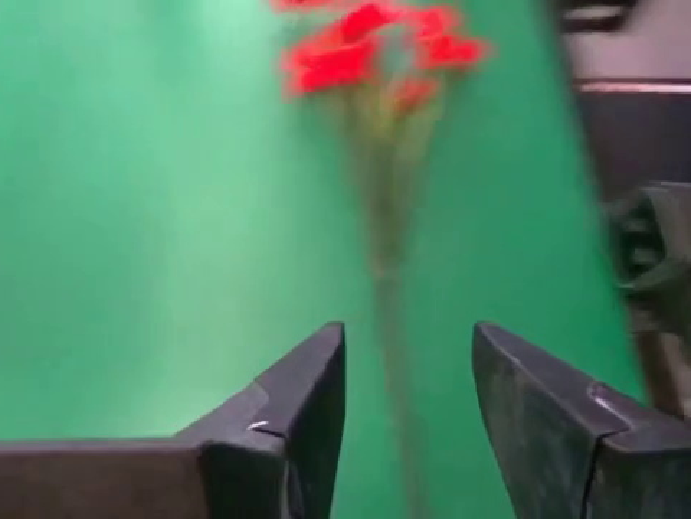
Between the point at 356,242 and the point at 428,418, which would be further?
the point at 356,242

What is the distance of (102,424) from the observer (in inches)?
8.51

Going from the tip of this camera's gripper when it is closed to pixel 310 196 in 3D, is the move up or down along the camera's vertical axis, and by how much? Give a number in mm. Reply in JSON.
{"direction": "up", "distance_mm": 56}

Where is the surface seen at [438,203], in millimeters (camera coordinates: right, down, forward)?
(54, -32, 270)

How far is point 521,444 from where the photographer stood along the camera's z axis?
3.05 inches

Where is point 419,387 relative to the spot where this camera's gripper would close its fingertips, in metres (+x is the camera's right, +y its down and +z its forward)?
(0.021, 0.042, 0.116)

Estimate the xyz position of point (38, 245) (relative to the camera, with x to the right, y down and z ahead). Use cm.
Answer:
(-16.4, -0.7, 25.4)

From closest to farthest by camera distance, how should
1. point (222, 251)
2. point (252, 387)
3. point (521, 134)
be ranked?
point (252, 387), point (222, 251), point (521, 134)

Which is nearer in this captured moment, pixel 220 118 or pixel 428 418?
pixel 428 418

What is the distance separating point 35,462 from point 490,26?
0.378m

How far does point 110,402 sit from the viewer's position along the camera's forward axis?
0.220 metres

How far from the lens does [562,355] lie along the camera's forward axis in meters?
0.232

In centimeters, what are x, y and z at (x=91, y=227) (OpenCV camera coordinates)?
(-13.9, -1.8, 26.0)

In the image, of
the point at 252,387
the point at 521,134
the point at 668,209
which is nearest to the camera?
the point at 252,387

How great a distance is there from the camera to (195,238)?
25.8 centimetres

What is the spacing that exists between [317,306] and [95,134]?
0.572 ft

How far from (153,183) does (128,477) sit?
262 millimetres

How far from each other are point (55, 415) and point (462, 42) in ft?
1.057

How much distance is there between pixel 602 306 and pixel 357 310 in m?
0.132

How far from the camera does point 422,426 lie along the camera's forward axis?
217mm

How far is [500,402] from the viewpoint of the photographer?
3.39 inches

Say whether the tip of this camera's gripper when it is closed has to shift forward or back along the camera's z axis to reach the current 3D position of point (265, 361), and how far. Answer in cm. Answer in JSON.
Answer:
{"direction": "forward", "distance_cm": 12.1}

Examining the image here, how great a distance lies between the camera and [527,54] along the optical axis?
1.072ft

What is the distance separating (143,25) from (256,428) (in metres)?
0.350

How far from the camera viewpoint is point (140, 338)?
23.4 centimetres

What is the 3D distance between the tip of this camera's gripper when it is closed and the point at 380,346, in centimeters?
12.7

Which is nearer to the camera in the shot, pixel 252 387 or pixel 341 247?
pixel 252 387
